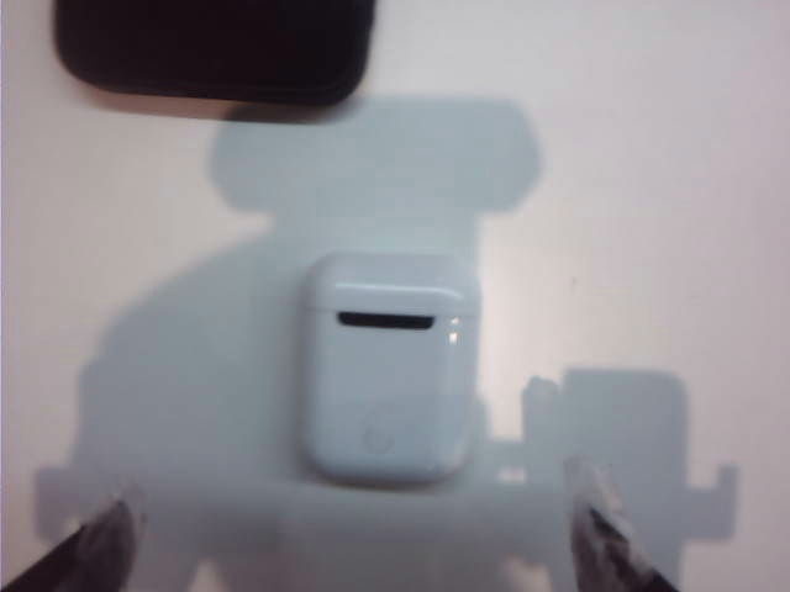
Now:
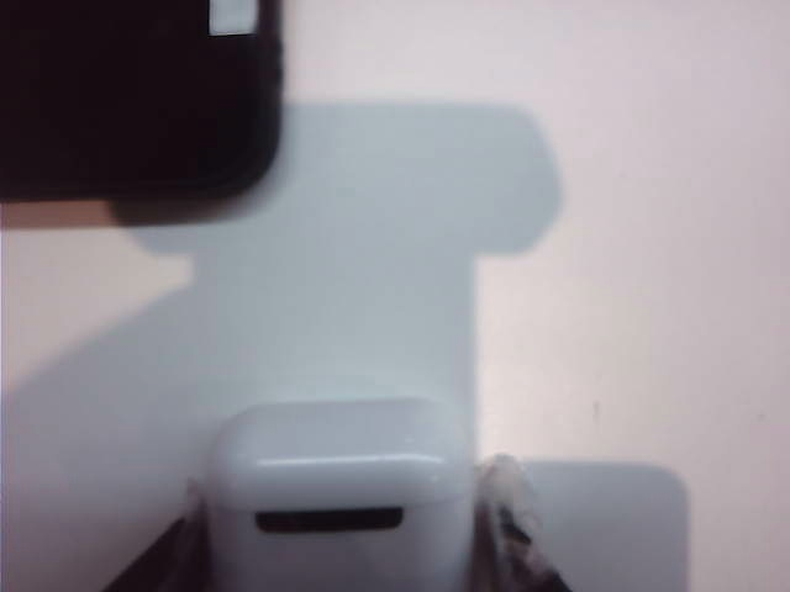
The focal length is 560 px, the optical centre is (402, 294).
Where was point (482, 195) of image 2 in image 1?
[508, 128]
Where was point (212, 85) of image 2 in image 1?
[321, 21]
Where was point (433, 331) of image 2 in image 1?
[460, 226]
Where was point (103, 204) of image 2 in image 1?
[224, 103]
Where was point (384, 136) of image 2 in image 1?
[441, 75]
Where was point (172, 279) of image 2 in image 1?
[269, 166]
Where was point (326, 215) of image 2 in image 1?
[390, 130]
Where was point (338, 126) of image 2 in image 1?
[407, 64]
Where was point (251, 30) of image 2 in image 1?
out of view
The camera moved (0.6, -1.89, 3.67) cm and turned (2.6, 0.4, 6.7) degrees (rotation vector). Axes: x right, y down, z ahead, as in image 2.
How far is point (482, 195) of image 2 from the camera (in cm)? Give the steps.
In image 1: (508, 128)
Lens distortion: small
Corrected for the turn = (508, 128) rotated by (-2.6, -0.4, -6.7) degrees = (484, 145)
Disparity in y = 145 - 195 = -50 px
Pixels from centre = 145 - 294 = -149 px
Depth = (focal length * move down - pixels from centre * move ahead) / disparity = (560 * (-1.89) - (-149) * 3.67) / (-50) = (-1058.4 - (-546.83)) / (-50) = -511.57 / (-50) = 10.2 cm
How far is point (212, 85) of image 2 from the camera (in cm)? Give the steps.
In image 1: (321, 21)
Lens distortion: small
Corrected for the turn = (321, 21) rotated by (-2.6, -0.4, -6.7) degrees = (289, 63)
Disparity in x = 289 - 212 = 77 px
Pixels from centre = 289 - 402 = -113 px
Depth = (focal length * move right - pixels from centre * move ahead) / disparity = (560 * 0.6 - (-113) * 3.67) / 77 = (336 - (-414.71)) / 77 = 750.71 / 77 = 9.7 cm
